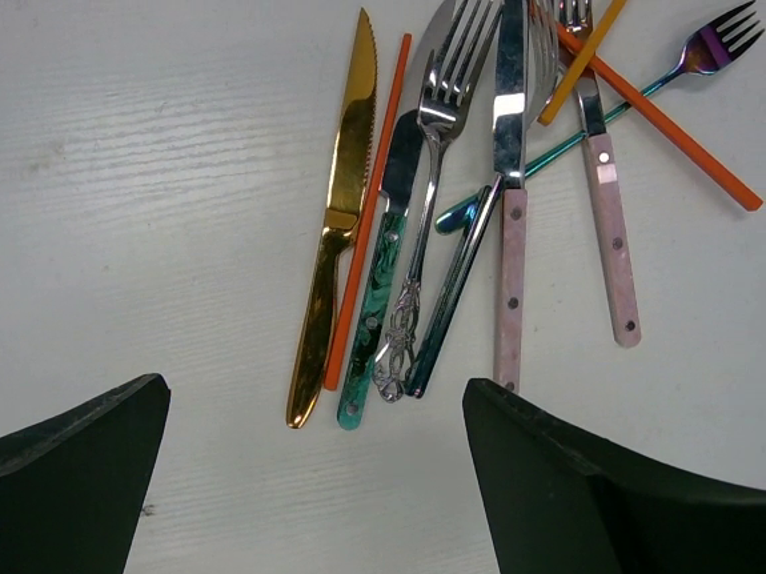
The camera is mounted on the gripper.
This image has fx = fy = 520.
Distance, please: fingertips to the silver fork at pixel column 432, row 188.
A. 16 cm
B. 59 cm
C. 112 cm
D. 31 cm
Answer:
A.
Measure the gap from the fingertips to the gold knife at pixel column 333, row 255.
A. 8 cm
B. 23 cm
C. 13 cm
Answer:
C.
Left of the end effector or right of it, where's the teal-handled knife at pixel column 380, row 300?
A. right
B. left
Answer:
A.
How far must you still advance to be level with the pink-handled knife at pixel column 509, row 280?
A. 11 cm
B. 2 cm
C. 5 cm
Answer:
A.
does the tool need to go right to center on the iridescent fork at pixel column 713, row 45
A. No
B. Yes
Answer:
B.
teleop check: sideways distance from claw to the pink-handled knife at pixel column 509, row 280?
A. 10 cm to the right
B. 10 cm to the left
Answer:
A.
